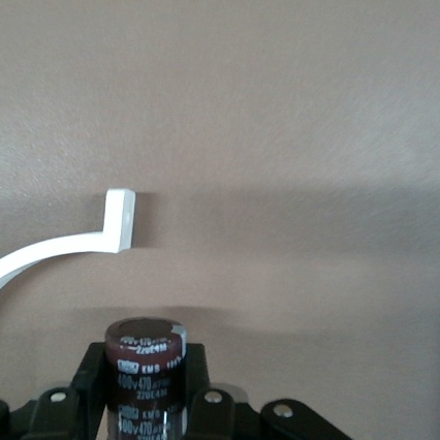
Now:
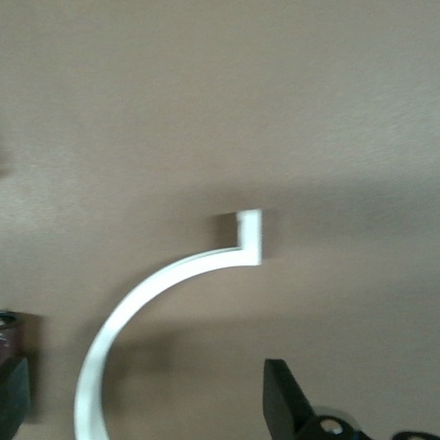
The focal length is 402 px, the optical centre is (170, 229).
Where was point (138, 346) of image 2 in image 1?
[2, 332]
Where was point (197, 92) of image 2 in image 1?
[84, 55]
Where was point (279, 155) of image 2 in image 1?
[169, 134]
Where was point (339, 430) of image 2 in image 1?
on the gripper
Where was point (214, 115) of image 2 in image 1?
[101, 82]
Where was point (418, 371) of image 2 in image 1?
[307, 391]
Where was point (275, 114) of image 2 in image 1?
[168, 87]
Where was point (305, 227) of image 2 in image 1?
[192, 218]
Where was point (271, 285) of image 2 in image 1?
[149, 279]
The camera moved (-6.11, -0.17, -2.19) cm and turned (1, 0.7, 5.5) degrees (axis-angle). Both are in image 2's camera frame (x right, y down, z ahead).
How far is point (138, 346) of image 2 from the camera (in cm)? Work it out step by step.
In image 1: (2, 332)
Lens distortion: small
Without the rotation = (2, 332) rotated by (-1, -0.7, -5.5) degrees = (6, 356)
Parallax in x = 6 − 138 = -132 px
Pixels from centre = 6 − 170 = -164 px
Depth = (focal length × move right − pixels from centre × move ahead) / parallax = (402 × (-6.11) − (-164) × (-2.19)) / (-132) = (-2456.22 − 359.16) / (-132) = -2815.38 / (-132) = 21.3 cm
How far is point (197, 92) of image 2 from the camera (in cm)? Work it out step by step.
In image 1: (84, 55)
Lens distortion: small
Without the rotation = (84, 55) rotated by (-1, -0.7, -5.5) degrees = (64, 72)
Parallax in x = 64 − 197 = -133 px
Pixels from centre = 64 − 170 = -106 px
Depth = (focal length × move right − pixels from centre × move ahead) / parallax = (402 × (-6.11) − (-106) × (-2.19)) / (-133) = (-2456.22 − 232.14) / (-133) = -2688.36 / (-133) = 20.2 cm
